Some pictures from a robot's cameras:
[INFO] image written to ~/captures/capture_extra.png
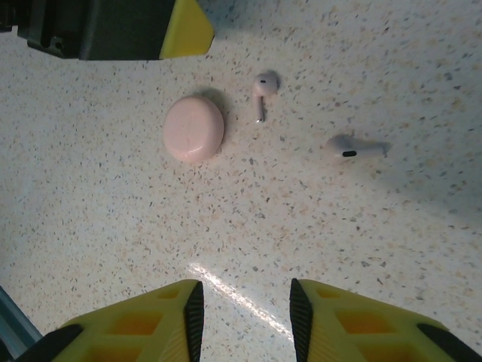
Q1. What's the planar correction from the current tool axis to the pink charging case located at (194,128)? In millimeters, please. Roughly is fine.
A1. 36 mm to the left; 16 mm up

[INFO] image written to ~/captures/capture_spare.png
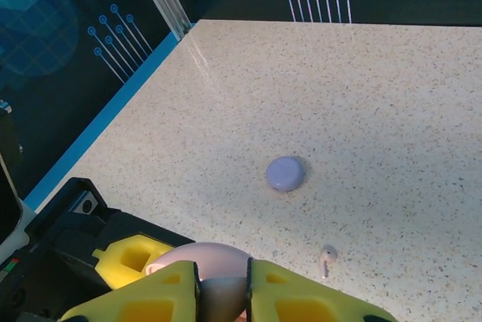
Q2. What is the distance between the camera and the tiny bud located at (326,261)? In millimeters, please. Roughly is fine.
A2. 367 mm

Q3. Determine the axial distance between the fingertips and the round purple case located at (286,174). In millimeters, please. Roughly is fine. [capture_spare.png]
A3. 313 mm

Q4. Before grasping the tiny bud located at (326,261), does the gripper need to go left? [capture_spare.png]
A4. no

